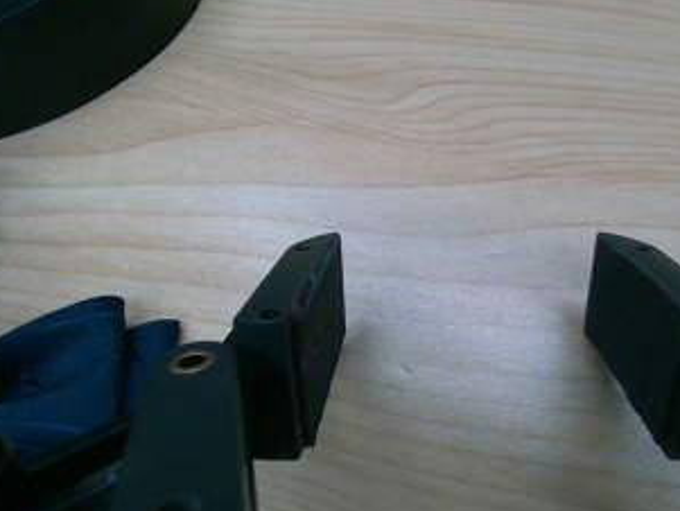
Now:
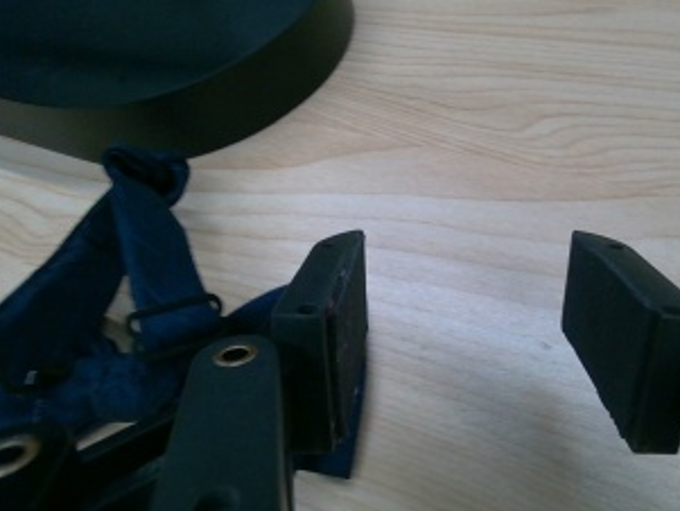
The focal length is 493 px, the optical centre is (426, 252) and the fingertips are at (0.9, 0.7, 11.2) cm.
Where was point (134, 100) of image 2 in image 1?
out of view
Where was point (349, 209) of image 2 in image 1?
[177, 203]
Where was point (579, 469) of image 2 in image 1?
out of view
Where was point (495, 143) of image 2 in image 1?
[363, 118]
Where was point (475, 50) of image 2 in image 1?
[348, 10]
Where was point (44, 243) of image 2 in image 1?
out of view
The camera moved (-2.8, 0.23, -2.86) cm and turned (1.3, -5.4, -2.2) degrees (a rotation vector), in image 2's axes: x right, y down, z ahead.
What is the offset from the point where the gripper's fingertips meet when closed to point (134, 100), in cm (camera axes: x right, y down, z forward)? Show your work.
In image 1: out of view, so can't triangulate
Estimated depth ≈ 16.3 cm
Right of the camera = (x - centre x) × depth / focal length = (134 - 426) × 16.3 / 493 = -9.7 cm
Down from the camera = (y - centre y) × depth / focal length = (100 - 252) × 16.3 / 493 = -5.0 cm
From the fingertips = (right, down, depth) - fingertips = (-9.7, -5.0, 16.3) - (0.9, 0.7, 11.2) = (-10.6, -5.7, 5.1) cm
Between the fingers? no
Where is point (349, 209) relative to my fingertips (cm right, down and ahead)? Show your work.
In image 1: (177, 203)
Lens distortion: small
Corrected for the turn = (177, 203) rotated by (-1.3, 5.4, 2.2) degrees = (235, 208)
Disparity in x = 235 - 349 = -114 px
Pixels from centre = 235 - 426 = -191 px
Depth = (focal length × move right - pixels from centre × move ahead) / disparity = (493 × (-2.8) - (-191) × (-2.86)) / (-114) = (-1380.4 - 546.26) / (-114) = -1926.66 / (-114) = 16.9 cm
Right of the camera = (x - centre x) × depth / focal length = (349 - 426) × 16.9 / 493 = -2.6 cm
Down from the camera = (y - centre y) × depth / focal length = (209 - 252) × 16.9 / 493 = -1.5 cm
From the fingertips = (right, down, depth) - fingertips = (-2.6, -1.5, 16.9) - (0.9, 0.7, 11.2) = (-3.5, -2.2, 5.7) cm
Between the fingers? no
